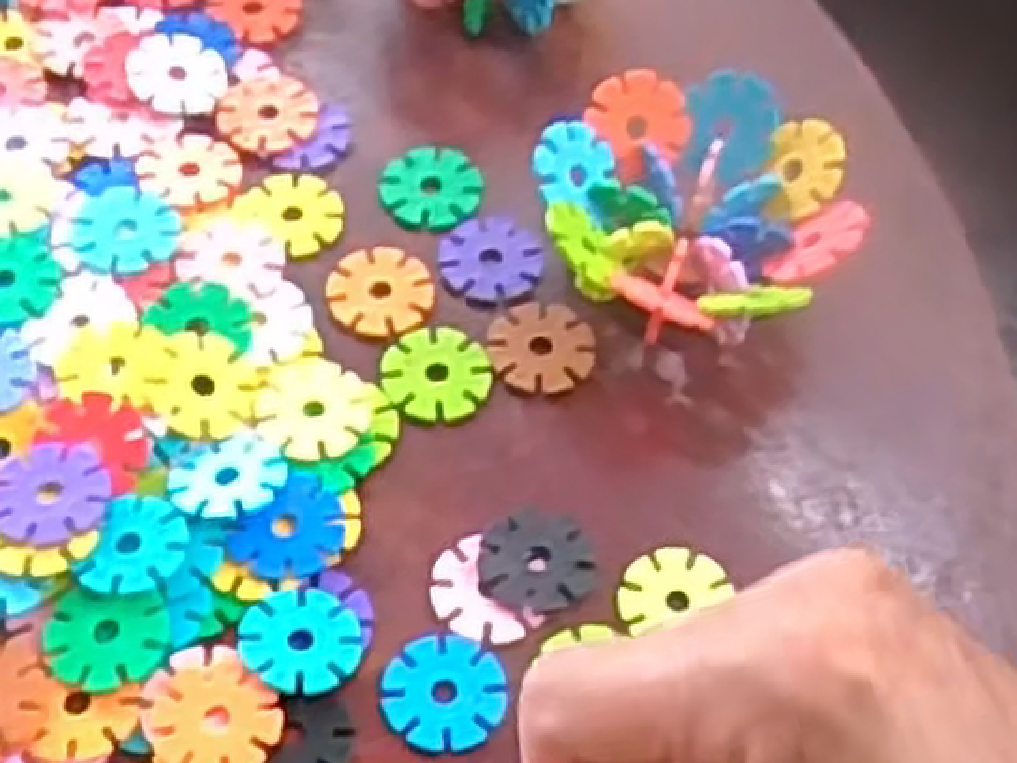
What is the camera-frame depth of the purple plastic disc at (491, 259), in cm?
44.6
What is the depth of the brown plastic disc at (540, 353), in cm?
43.0
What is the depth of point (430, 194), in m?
0.456
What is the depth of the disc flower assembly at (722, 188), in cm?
43.0
